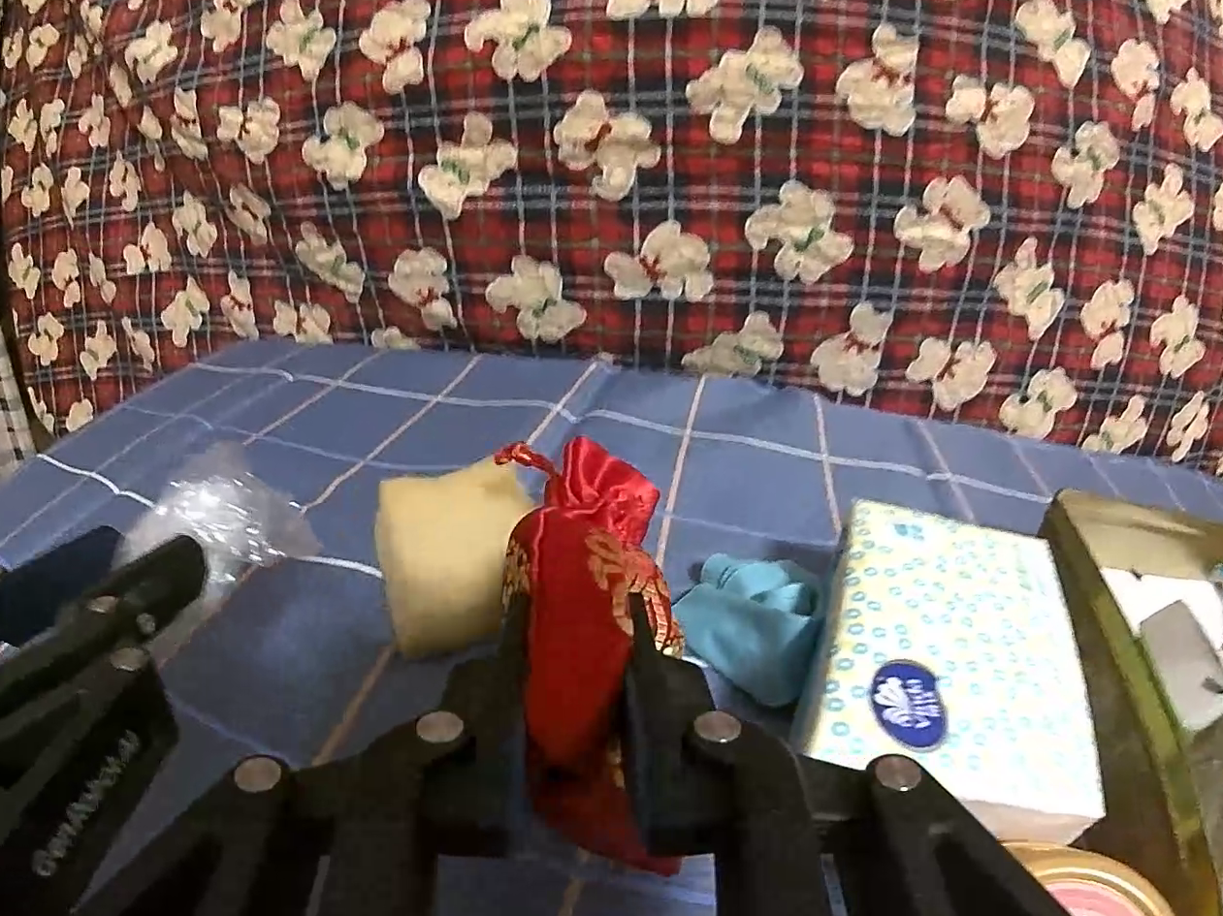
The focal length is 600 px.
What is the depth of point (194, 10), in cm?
35.1
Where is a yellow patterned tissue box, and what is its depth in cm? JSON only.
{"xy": [948, 662], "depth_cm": 13.5}
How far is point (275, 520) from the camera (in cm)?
16.1
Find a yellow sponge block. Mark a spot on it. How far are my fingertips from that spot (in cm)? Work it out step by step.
Where the fingertips would meet: at (575, 621), depth ≈ 12.9 cm
Yellow sponge block: at (441, 531), depth ≈ 21.0 cm
Forward = object depth − fingertip depth = 21.0 − 12.9 = 8.1 cm
Right of the fingertips ≈ -4.7 cm
Down from the fingertips ≈ -1.0 cm
Straight-line distance = √(forward² + right² + down²) = √(8.1² + (-4.7)² + (-1.0)²) = 9.4 cm
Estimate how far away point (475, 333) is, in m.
0.479
